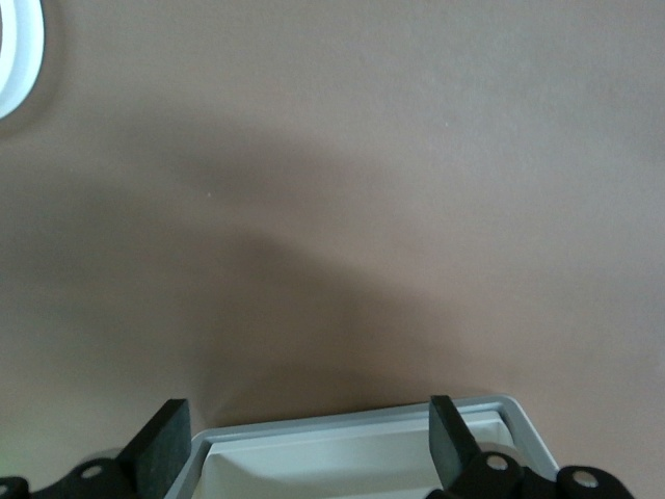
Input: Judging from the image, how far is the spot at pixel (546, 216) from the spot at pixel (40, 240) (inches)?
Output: 15.3 in
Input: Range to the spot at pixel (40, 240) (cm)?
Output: 31.5 cm
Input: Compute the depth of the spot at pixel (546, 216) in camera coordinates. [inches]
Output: 11.5 in
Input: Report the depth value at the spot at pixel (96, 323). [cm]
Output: 34.0 cm
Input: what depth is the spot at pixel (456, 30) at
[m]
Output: 0.255 m
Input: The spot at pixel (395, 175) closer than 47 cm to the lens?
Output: yes
